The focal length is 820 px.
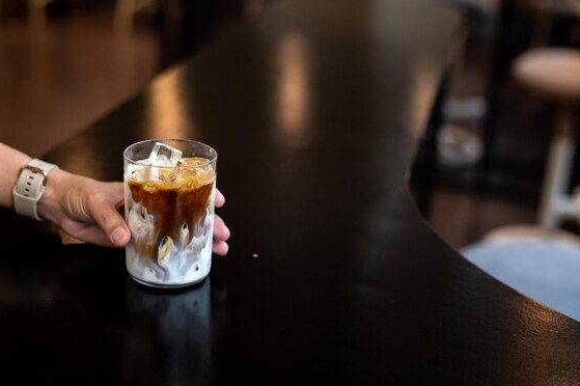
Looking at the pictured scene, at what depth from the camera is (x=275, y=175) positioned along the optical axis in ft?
4.48

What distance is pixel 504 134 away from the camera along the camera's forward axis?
178 inches

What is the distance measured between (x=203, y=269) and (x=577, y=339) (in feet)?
1.46

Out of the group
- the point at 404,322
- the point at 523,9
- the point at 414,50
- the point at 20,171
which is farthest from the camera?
the point at 523,9

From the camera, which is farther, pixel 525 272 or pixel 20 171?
pixel 525 272

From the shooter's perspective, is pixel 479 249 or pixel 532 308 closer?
pixel 532 308

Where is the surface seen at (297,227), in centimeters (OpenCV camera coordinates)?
(1, 5, 117)

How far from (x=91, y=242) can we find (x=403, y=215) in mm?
465

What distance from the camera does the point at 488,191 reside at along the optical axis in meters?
4.02

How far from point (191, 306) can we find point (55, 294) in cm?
16

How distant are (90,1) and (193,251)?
665 centimetres

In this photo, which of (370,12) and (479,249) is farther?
(370,12)

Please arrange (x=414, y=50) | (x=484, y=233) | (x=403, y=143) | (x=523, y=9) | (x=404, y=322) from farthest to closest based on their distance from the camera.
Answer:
1. (x=523, y=9)
2. (x=484, y=233)
3. (x=414, y=50)
4. (x=403, y=143)
5. (x=404, y=322)

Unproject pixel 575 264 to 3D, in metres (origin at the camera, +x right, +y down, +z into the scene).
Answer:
(0.56, 0.14, 1.61)

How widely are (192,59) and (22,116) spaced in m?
2.49

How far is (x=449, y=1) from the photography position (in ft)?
14.7

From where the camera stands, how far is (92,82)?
5.01 metres

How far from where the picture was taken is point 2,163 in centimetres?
112

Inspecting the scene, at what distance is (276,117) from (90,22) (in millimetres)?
5230

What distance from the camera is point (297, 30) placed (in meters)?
2.48

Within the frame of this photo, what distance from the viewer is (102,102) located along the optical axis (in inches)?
182

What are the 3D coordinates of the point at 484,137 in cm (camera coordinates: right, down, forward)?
(102, -29, 429)

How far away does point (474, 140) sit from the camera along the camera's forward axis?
452 centimetres
